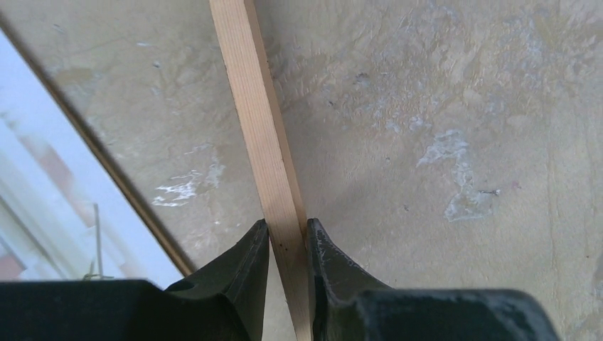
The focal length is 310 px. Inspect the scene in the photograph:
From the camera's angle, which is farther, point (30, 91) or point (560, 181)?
point (560, 181)

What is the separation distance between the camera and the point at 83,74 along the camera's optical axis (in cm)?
16.4

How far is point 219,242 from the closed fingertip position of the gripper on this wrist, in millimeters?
54

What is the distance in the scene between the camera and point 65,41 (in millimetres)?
162

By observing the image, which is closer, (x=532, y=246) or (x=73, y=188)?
(x=73, y=188)

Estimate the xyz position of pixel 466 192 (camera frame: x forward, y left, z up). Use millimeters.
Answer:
(184, -97, -12)

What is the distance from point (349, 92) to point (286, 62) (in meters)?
0.039

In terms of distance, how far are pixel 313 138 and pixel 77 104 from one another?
13.1cm

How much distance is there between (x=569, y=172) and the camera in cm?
18.7

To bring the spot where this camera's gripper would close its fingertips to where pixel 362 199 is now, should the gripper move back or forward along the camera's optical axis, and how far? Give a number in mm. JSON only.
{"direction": "forward", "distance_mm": 32}

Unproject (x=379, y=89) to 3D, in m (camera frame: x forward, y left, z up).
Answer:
(0.175, -0.042, 0.048)

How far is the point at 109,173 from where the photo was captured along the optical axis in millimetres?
167

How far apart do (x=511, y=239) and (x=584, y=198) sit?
5.2 cm

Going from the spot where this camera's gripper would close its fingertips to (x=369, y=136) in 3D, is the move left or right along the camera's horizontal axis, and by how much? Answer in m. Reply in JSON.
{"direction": "right", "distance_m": 0.044}

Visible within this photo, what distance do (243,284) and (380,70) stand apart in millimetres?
144

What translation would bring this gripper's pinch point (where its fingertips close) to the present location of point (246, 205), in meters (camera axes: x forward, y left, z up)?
(0.028, 0.027, 0.006)

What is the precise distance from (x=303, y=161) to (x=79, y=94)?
0.420 ft

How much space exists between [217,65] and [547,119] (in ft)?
0.648

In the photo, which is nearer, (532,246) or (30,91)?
(30,91)

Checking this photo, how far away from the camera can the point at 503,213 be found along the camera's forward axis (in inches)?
7.34

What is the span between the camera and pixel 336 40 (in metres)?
0.171

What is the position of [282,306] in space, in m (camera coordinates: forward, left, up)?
(0.183, 0.014, -0.080)

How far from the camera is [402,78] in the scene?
17.5 centimetres

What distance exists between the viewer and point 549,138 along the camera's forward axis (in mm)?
184

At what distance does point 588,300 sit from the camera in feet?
0.642
